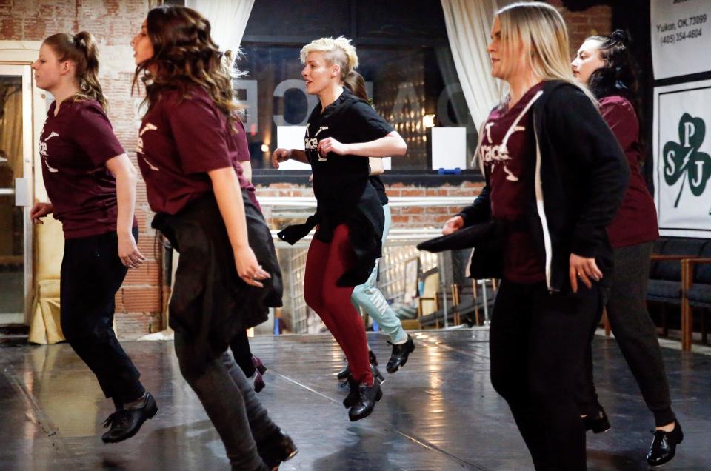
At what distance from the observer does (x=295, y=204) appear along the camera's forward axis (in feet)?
25.8

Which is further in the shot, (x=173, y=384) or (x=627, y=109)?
(x=173, y=384)

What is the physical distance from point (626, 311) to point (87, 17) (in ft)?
17.5

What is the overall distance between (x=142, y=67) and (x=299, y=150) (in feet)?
6.20

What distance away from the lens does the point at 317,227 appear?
170 inches

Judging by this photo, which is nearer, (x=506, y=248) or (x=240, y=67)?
(x=506, y=248)

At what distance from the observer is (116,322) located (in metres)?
7.71

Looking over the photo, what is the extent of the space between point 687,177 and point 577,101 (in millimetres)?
5639

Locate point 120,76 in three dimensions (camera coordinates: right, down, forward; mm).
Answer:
(-1794, -1212, 7668)

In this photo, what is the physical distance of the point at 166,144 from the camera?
2.71 meters

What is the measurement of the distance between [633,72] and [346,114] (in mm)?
1198

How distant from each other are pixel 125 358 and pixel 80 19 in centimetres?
450

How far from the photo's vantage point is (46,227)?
735 cm

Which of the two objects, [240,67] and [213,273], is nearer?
[213,273]

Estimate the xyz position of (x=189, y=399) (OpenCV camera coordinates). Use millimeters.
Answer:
(-790, 783, 4797)

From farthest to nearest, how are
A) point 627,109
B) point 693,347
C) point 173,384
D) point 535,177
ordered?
point 693,347, point 173,384, point 627,109, point 535,177

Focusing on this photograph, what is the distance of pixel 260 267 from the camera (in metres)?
2.69

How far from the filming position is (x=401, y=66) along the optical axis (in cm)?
859

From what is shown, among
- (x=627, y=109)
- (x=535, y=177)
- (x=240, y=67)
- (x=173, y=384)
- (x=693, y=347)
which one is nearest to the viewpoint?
(x=535, y=177)

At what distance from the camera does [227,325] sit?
2.74m

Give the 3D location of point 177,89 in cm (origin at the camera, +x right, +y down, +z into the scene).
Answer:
(-48, -39, 270)

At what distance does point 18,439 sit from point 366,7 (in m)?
5.46

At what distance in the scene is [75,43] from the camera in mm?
3793
